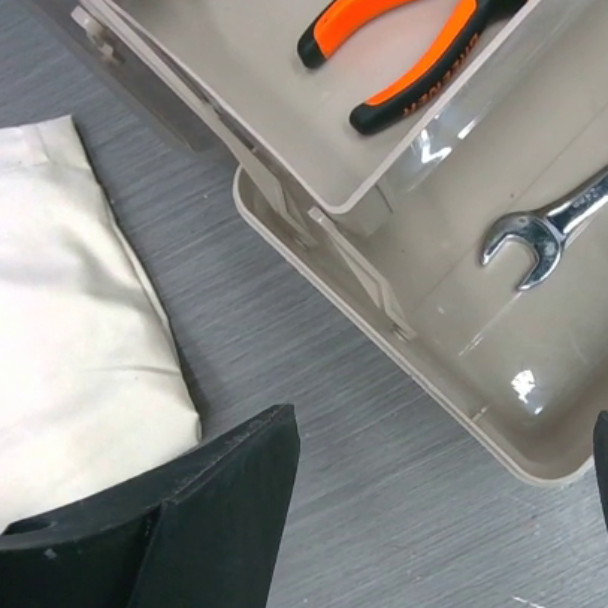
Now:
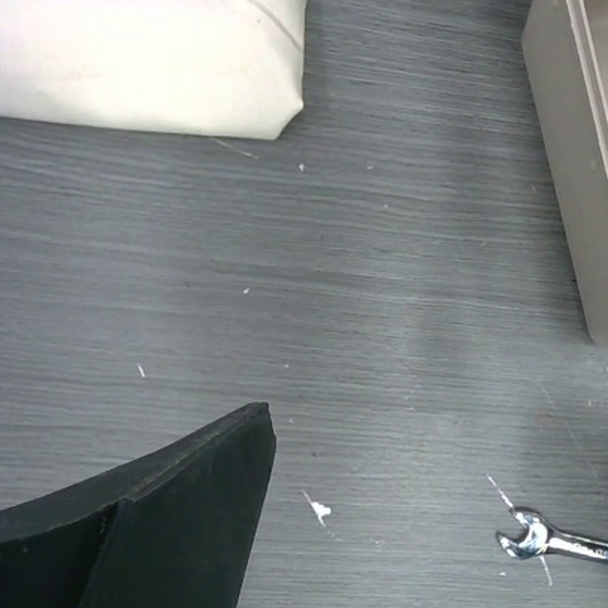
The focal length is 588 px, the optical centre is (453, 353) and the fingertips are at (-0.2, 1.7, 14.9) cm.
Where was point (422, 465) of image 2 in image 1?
out of view
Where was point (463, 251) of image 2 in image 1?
[384, 430]
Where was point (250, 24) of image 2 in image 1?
[132, 384]
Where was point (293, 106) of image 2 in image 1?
[192, 418]
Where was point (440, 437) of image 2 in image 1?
[455, 587]
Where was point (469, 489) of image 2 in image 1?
out of view
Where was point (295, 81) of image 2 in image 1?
[183, 400]
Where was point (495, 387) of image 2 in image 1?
[475, 520]
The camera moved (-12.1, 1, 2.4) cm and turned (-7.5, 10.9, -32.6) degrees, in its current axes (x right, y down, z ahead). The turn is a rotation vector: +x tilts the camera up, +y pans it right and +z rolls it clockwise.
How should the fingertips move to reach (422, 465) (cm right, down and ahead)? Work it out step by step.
Same point in image 1: out of view, so can't triangulate
Estimated depth ≈ 33.4 cm
Right of the camera = (x - centre x) * depth / focal length = (422 - 453) * 33.4 / 588 = -1.8 cm
Down from the camera = (y - centre y) * depth / focal length = (465 - 353) * 33.4 / 588 = 6.4 cm
From the fingertips = (right, down, depth) - fingertips = (-1.8, 6.4, 33.4) - (-0.2, 1.7, 14.9) = (-1.6, 4.7, 18.5) cm
If I closed now, would that point be between the fingertips? no
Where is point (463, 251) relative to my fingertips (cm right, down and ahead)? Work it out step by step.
Same point in image 1: (384, 430)
Lens distortion: small
Corrected for the turn = (384, 430) rotated by (7.5, -10.9, 32.6) degrees = (262, 275)
Disparity in x = 262 - 463 = -201 px
Pixels from centre = 262 - 453 = -191 px
Depth = (focal length * move right - pixels from centre * move ahead) / disparity = (588 * (-12.1) - (-191) * 2.4) / (-201) = (-7114.8 - (-458.4)) / (-201) = -6656.4 / (-201) = 33.1 cm
Right of the camera = (x - centre x) * depth / focal length = (463 - 453) * 33.1 / 588 = 0.6 cm
Down from the camera = (y - centre y) * depth / focal length = (251 - 353) * 33.1 / 588 = -5.7 cm
From the fingertips = (right, down, depth) - fingertips = (0.6, -5.7, 33.1) - (-0.2, 1.7, 14.9) = (0.8, -7.4, 18.2) cm
If I closed now, would that point be between the fingertips? no
